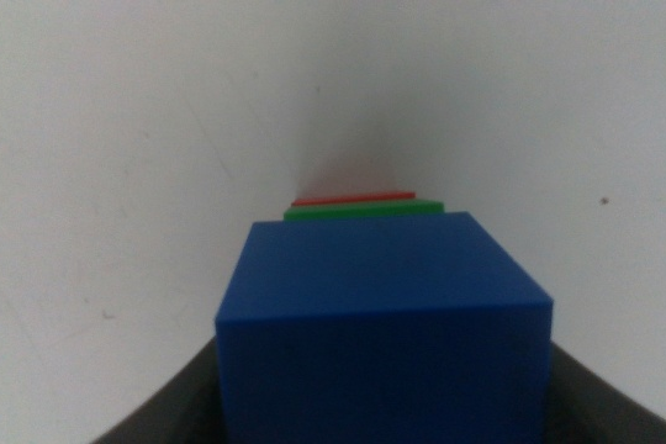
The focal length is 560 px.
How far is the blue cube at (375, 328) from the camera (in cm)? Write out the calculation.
Real span ~ 5.8 cm
Endpoints: (216, 328), (550, 328)
Span in pixels = 550 - 216 = 334 px
Distance from the camera = focal length * real span / span in pixels = 560 * 5.8 / 334 = 9.7 cm
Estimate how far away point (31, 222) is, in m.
0.26
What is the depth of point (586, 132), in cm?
27.5
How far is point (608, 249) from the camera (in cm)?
28.0
